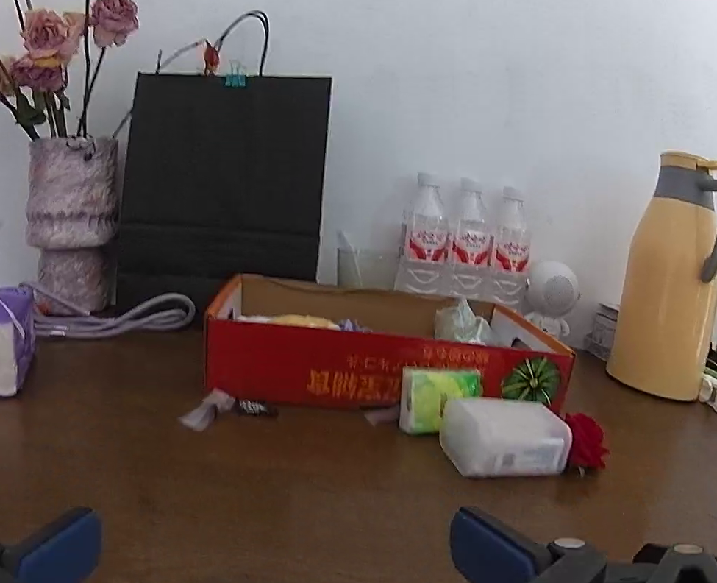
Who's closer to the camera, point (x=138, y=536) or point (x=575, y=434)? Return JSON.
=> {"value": "point (x=138, y=536)"}
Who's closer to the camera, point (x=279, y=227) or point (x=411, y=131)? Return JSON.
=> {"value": "point (x=279, y=227)"}
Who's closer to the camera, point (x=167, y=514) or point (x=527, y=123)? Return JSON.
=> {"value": "point (x=167, y=514)"}
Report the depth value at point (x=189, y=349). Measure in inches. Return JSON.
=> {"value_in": 22.6}
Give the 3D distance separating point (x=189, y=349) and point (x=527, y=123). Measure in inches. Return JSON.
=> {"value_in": 22.9}
